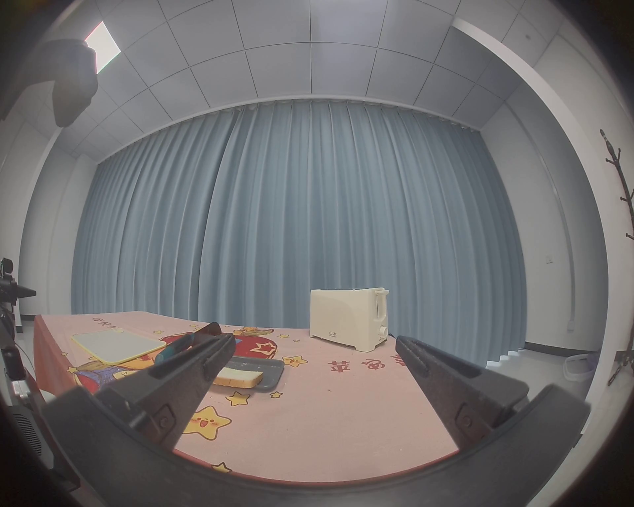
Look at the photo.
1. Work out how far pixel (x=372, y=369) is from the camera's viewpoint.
approximately 29.3 centimetres
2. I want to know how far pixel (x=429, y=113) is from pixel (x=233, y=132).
approximately 229.3 centimetres
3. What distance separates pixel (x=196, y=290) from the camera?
approximately 111.0 centimetres
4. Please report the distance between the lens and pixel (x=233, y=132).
approximately 138.7 centimetres
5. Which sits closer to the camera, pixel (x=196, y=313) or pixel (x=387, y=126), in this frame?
pixel (x=196, y=313)
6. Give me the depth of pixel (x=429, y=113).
approximately 150.3 centimetres
